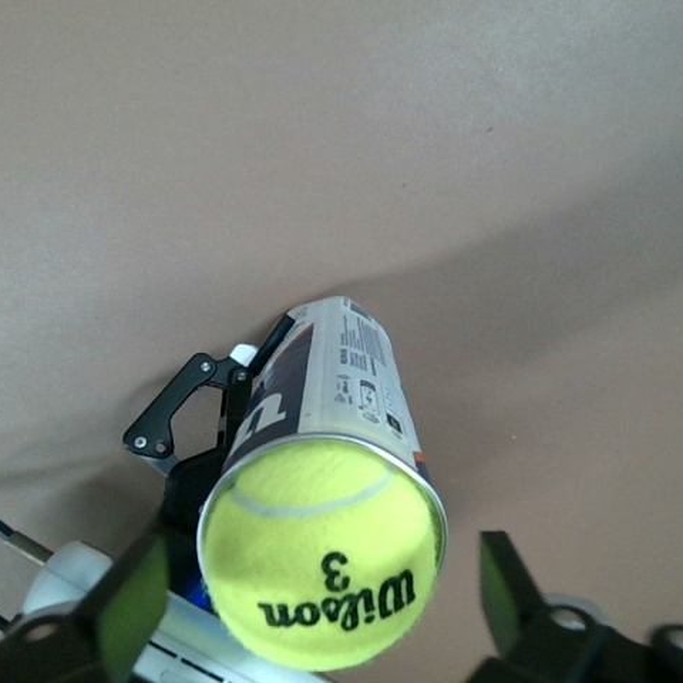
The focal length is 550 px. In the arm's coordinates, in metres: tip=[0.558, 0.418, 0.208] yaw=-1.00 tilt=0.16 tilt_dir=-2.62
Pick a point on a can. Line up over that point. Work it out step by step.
Can: at (330, 383)
Spot straight below the gripper: (324, 544)
Error right in the image ~ 0.001 m
Error up in the image ~ 0.035 m
Image right, in the arm's axes = (cos(yaw), sin(yaw)) = (cos(-1.00), sin(-1.00)) = (0.540, -0.841)
Image up, in the arm's axes = (-sin(yaw), cos(yaw)) = (0.841, 0.540)
Move = error right * image right + error up * image up = 0.001 * (0.540, -0.841) + 0.035 * (0.841, 0.540) = (0.030, 0.018) m
Target = tip + move = (0.558, 0.418) + (0.030, 0.018) = (0.588, 0.436) m
Length of the move = sqrt(0.030**2 + 0.018**2) = 0.035 m
Lined up before moving (within 0.02 m)? 0.035 >= 0.02, so no
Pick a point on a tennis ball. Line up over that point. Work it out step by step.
Tennis ball: at (320, 537)
Spot straight below the gripper: (324, 544)
Error right in the image ~ 0.001 m
Error up in the image ~ 0.014 m
Image right, in the arm's axes = (cos(yaw), sin(yaw)) = (cos(-1.00), sin(-1.00)) = (0.540, -0.841)
Image up, in the arm's axes = (-sin(yaw), cos(yaw)) = (0.841, 0.540)
Move = error right * image right + error up * image up = 0.001 * (0.540, -0.841) + 0.014 * (0.841, 0.540) = (0.012, 0.007) m
Target = tip + move = (0.558, 0.418) + (0.012, 0.007) = (0.570, 0.425) m
Length of the move = sqrt(0.012**2 + 0.007**2) = 0.014 m
Lined up before moving (within 0.02 m)? 0.014 < 0.02, so yes
